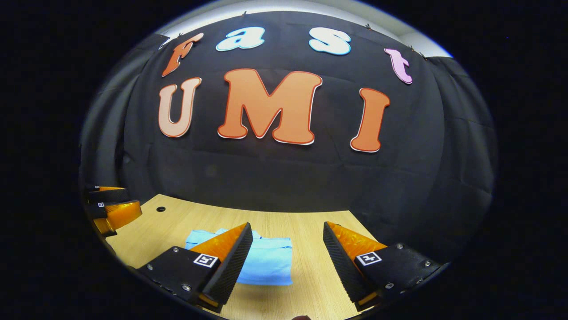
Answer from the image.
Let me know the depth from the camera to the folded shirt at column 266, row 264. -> Maybe 29.7 centimetres.
